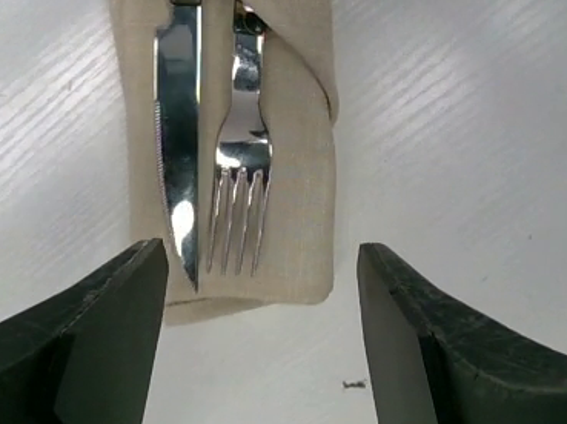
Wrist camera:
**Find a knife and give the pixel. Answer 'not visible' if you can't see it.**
[175, 132]

